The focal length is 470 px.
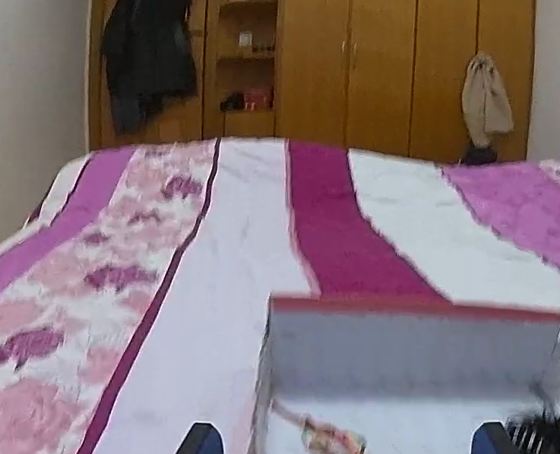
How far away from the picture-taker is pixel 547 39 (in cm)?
236.0

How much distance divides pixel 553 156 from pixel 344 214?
1.94 metres

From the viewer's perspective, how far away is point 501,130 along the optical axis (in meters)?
2.57

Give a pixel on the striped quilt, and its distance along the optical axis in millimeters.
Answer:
(228,258), 729 millimeters

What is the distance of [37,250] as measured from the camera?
800 mm

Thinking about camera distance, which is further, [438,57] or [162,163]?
[438,57]

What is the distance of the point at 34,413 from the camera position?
13.14 inches

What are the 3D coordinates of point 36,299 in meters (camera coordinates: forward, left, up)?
(0.560, 0.327, -0.081)

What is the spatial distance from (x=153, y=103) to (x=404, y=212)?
2455 millimetres

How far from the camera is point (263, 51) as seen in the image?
2856mm

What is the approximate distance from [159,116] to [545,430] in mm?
3142

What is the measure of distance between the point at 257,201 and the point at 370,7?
6.289 ft

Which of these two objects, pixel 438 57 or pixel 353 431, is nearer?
pixel 353 431

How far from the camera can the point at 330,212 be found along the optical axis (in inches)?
42.18

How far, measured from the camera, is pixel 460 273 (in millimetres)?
679

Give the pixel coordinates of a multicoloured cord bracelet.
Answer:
(330, 436)

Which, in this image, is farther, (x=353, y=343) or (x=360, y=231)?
(x=360, y=231)

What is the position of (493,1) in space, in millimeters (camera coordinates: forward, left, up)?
(2450, -1235, 1464)

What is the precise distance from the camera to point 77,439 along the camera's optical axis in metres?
0.31
